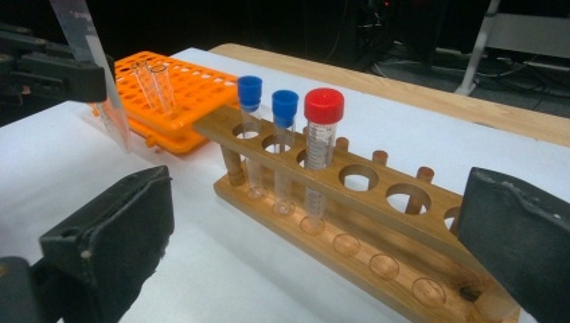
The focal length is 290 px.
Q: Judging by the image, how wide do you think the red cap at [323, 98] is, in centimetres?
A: 1.9 cm
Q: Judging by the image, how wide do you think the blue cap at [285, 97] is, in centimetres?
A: 1.5 cm
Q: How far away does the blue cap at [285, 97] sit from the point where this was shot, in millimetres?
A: 175 mm
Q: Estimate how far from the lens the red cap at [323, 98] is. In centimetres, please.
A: 15.0 cm
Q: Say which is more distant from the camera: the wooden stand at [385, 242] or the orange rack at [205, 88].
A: The orange rack
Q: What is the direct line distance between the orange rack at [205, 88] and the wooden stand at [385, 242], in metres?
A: 0.279 m
